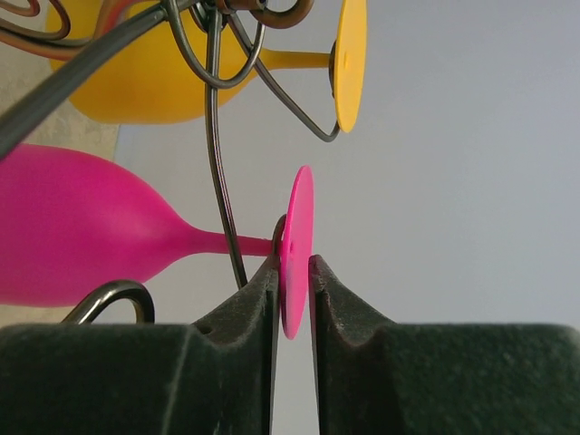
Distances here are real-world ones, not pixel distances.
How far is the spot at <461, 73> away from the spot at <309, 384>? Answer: Roughly 399 mm.
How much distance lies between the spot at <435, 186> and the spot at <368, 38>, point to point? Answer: Roughly 194 mm.
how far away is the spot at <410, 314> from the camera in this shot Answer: Roughly 399 mm.
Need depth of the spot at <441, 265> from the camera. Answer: Roughly 394 mm.
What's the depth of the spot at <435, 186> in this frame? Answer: Roughly 399 mm.
